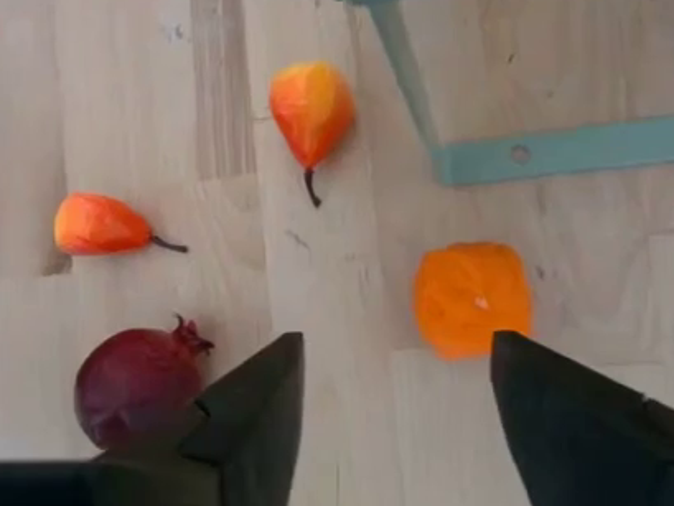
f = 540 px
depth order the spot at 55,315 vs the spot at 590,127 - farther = the spot at 55,315
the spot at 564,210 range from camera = 18.4 centimeters
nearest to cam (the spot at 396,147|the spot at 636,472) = the spot at 636,472
